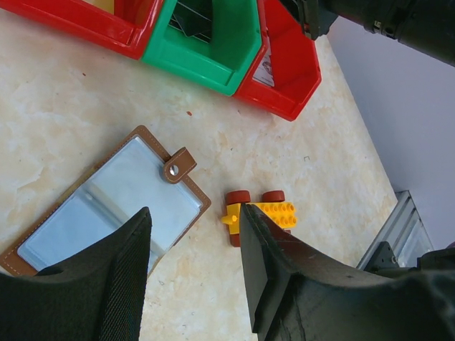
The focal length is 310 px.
In which lateral direction, left or right, does the green bin at (213, 64) sit relative to the gripper?
(a) right
(b) left
-> a
How far sideways must you move the gripper to be aligned with the card holder at (138, 178)?
(a) left 5.4 centimetres
(b) right 5.4 centimetres
-> a
Sideways adjustment for the red plastic bin at (282, 99)?
(a) right 11.0 centimetres
(b) left 11.0 centimetres
-> a
Camera-to-card holder at (138, 178) range?
(a) 151.5 centimetres
(b) 27.3 centimetres
(c) 85.6 centimetres
(d) 48.3 centimetres
-> b
Approach-axis distance from fingertips to the green bin at (213, 64), please.
(a) 22.7 centimetres
(b) 10.7 centimetres
-> a
From the camera, how far is the red plastic bin at (282, 99)?
(a) 29.3 centimetres
(b) 41.5 centimetres
-> b
